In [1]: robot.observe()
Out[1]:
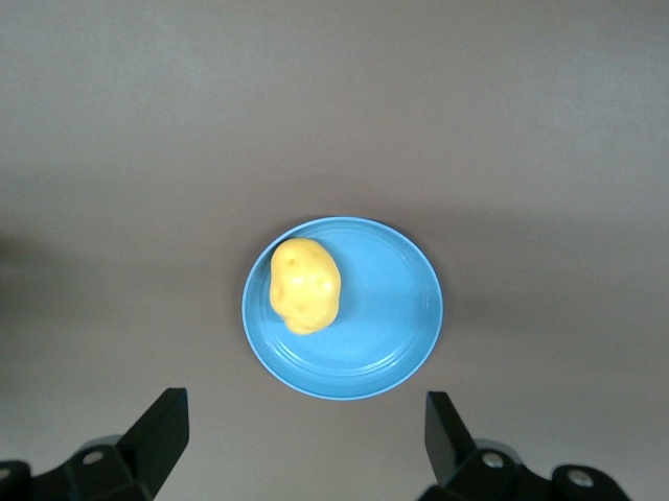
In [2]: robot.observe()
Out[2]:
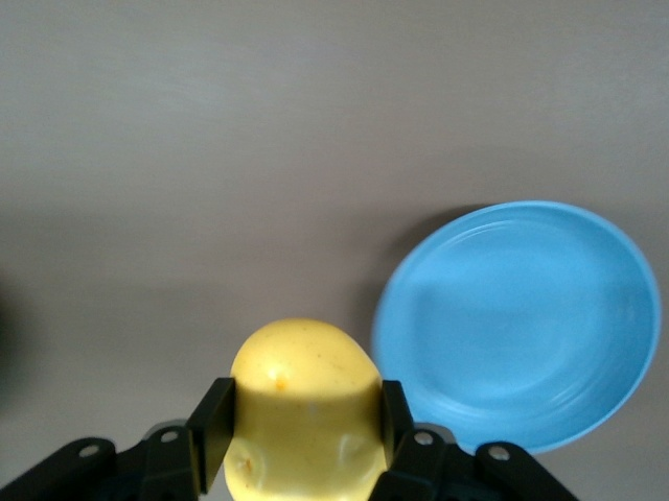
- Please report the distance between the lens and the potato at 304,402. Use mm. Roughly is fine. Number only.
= 138
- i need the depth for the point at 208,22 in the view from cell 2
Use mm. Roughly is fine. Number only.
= 265
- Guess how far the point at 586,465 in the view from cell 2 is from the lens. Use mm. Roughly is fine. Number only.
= 343
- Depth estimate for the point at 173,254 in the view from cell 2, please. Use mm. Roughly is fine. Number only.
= 306
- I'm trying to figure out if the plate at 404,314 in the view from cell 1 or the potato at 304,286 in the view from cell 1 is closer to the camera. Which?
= potato
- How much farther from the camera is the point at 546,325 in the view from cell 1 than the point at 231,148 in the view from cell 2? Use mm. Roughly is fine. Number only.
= 146
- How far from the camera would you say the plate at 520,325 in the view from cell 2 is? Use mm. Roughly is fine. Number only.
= 307
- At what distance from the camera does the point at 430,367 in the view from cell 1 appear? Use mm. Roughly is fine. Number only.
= 445
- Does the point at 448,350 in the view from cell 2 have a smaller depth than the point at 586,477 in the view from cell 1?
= no
